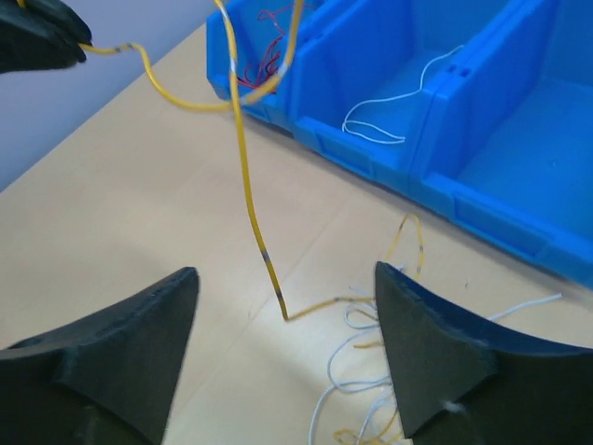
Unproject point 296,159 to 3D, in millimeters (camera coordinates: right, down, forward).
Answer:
(-1, -74, 434)

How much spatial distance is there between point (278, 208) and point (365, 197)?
0.304 feet

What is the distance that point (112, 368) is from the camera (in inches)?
3.18

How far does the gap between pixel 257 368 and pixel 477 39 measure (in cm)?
32.0

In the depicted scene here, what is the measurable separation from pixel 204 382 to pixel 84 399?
26.4 cm

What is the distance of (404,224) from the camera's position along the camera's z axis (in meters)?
0.34

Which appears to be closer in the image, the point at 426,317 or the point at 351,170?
the point at 426,317

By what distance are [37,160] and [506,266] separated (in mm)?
723

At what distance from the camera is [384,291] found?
0.13 meters

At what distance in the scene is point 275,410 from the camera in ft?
0.93

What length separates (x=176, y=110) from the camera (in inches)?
22.41

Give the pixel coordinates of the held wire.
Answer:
(242, 158)

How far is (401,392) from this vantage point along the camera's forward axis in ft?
0.37

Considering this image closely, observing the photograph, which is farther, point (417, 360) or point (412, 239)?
point (412, 239)

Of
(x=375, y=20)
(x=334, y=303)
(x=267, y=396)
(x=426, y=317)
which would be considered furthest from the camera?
(x=375, y=20)

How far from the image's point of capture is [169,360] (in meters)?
0.12

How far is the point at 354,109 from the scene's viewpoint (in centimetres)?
44.6

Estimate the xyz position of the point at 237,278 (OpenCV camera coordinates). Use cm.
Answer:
(-5.8, 5.5, 36.2)
